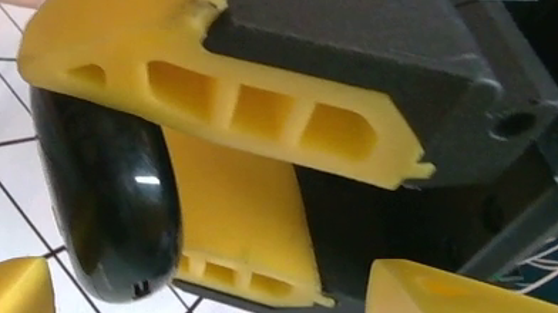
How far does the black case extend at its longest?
approximately 3.4cm

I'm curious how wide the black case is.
approximately 2.2cm

